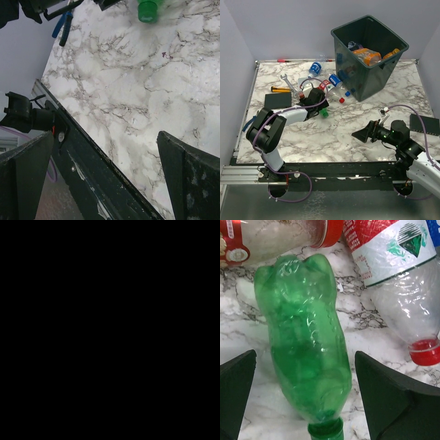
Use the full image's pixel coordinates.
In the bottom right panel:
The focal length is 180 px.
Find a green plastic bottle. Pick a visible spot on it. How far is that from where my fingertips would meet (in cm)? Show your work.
Where the fingertips would meet: pixel (304, 355), depth ≈ 14.9 cm
Green plastic bottle: pixel (307, 353), depth ≈ 11.9 cm
Forward = object depth - fingertip depth = 11.9 - 14.9 = -3.0 cm
Right of the fingertips ≈ 0.3 cm
Down from the fingertips ≈ -0.5 cm
Straight-line distance = sqrt(forward^2 + right^2 + down^2) = sqrt((-3.0)^2 + 0.3^2 + (-0.5)^2) = 3.1 cm
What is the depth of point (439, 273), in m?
0.168
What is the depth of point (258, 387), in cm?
16.7
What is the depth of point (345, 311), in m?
0.193
